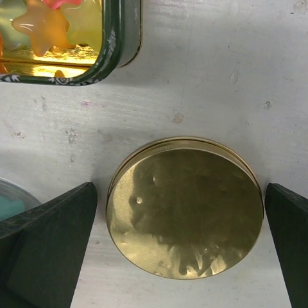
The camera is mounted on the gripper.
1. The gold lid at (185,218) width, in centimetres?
8.0
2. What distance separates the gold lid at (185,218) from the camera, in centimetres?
14.3
